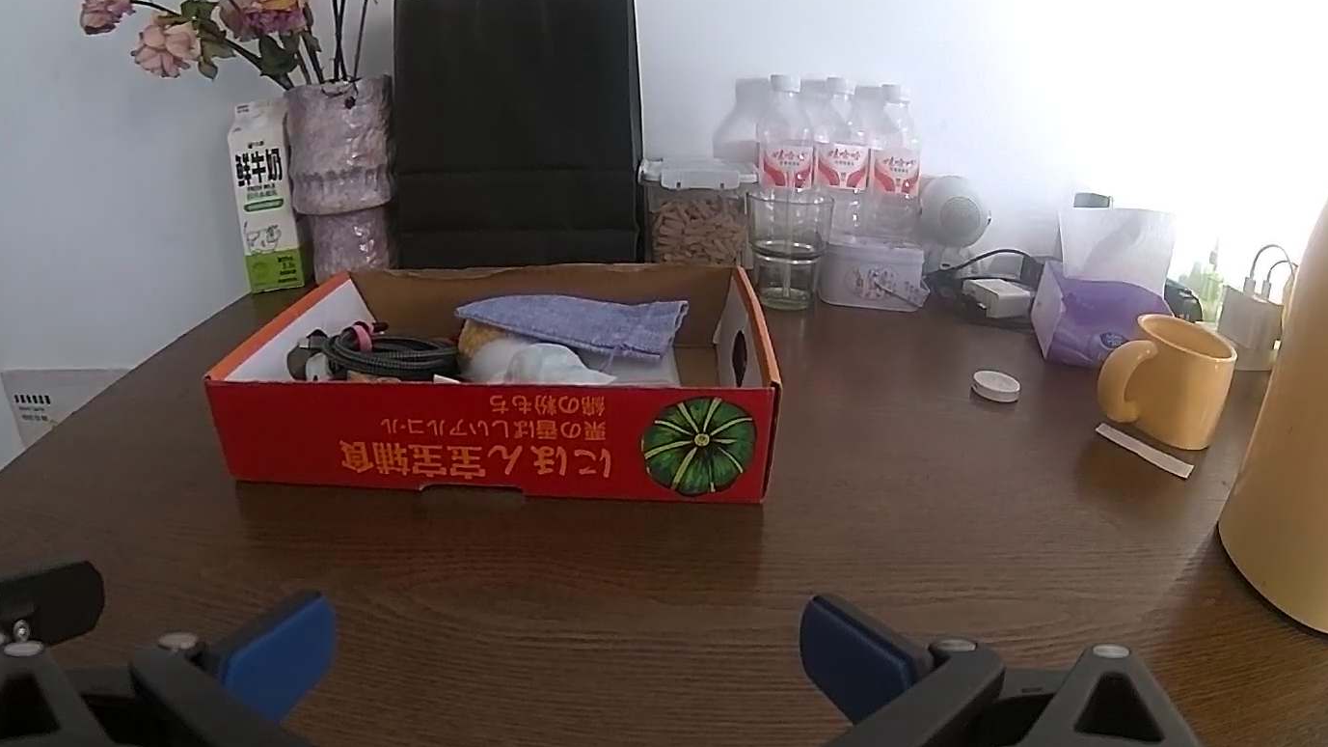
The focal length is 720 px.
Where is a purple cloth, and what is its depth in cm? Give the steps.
Pixel: (596, 326)
Opposite edges: (462, 319), (676, 330)
Size in pixels = sqrt((676 - 462)^2 + (330 - 319)^2) = 214 px
Physical size: about 14.7 cm
Depth = focal length * physical size / size in pixels = 720 * 14.7 / 214 = 49.5 cm
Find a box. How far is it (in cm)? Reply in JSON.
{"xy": [692, 439], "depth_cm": 36.5}
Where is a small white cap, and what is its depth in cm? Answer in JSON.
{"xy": [998, 387], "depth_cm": 48.2}
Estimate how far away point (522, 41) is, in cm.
64.1
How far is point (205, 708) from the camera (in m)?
0.067
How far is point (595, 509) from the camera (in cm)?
38.7
